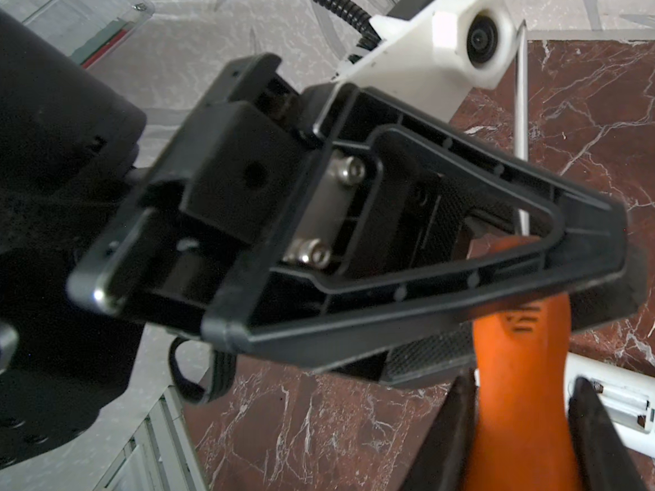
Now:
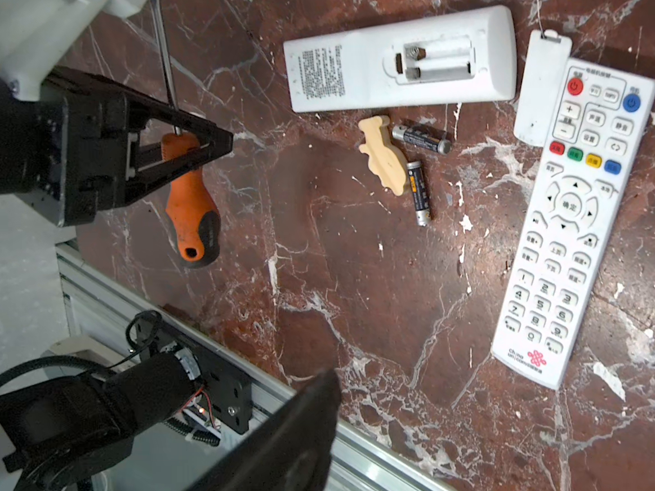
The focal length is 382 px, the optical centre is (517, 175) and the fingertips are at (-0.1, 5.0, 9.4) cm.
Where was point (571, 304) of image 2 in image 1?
out of view
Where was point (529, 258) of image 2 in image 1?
out of view
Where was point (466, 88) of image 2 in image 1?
[638, 438]
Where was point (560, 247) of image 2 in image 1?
out of view
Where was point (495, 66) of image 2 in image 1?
out of view
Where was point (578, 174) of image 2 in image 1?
out of view
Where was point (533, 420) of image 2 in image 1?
out of view
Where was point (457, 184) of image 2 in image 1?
out of view
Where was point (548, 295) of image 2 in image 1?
out of view
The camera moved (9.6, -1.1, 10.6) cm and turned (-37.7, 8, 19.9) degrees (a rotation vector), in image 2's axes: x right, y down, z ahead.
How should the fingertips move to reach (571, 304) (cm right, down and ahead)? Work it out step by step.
Match in image 1: out of view, so can't triangulate
Depth by eye ~ 22.0 cm
Right of the camera ~ 3.1 cm
Down from the camera ~ 6.9 cm
From the fingertips = (right, down, depth) - fingertips = (3.1, 6.9, 22.0) - (-0.1, 5.0, 9.4) = (3.2, 1.9, 12.6) cm
Would the fingertips close on that exact spot? no
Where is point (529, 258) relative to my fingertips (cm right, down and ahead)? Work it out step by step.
Match in image 1: out of view, so can't triangulate
Depth by eye ~ 22.8 cm
Right of the camera ~ 0.7 cm
Down from the camera ~ 4.6 cm
From the fingertips = (right, down, depth) - fingertips = (0.7, 4.6, 22.8) - (-0.1, 5.0, 9.4) = (0.8, -0.4, 13.4) cm
Would the fingertips close on that exact spot? no
